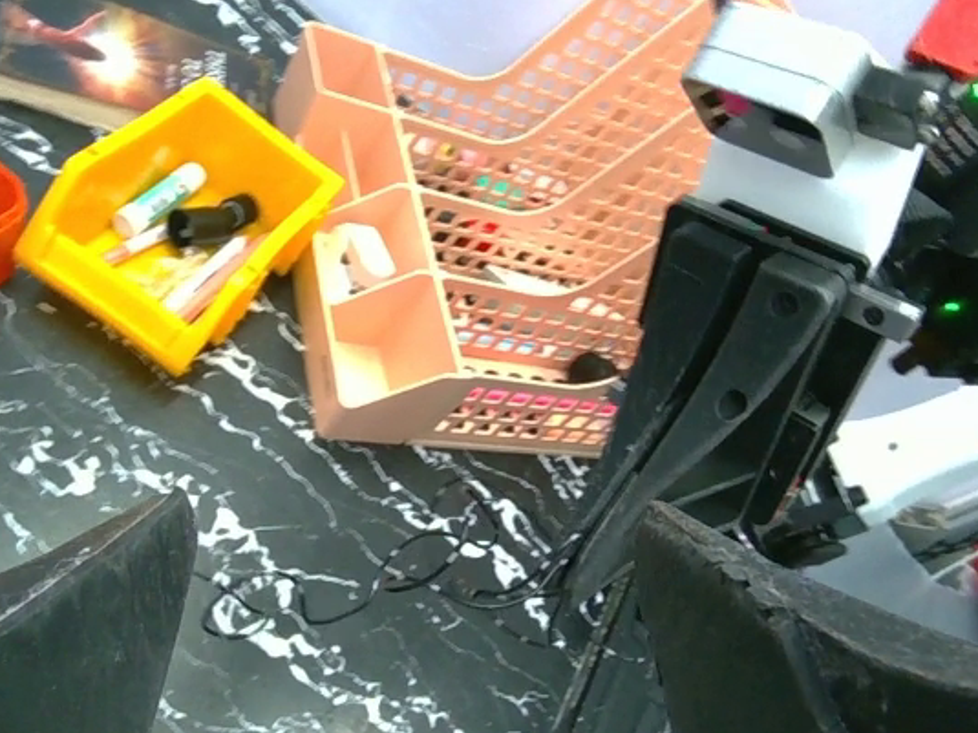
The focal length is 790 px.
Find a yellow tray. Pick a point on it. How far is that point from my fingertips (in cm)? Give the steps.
Where the fingertips would meet: pixel (406, 511), depth ≈ 14.9 cm
Yellow tray: pixel (203, 127), depth ≈ 54.9 cm
Forward = object depth - fingertip depth = 54.9 - 14.9 = 40.0 cm
Right of the fingertips ≈ -14.7 cm
Down from the fingertips ≈ -22.0 cm
Straight-line distance = √(forward² + right² + down²) = √(40.0² + (-14.7)² + (-22.0)²) = 48.0 cm
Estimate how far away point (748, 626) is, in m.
0.096
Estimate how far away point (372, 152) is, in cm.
61.4
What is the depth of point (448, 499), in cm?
55.7
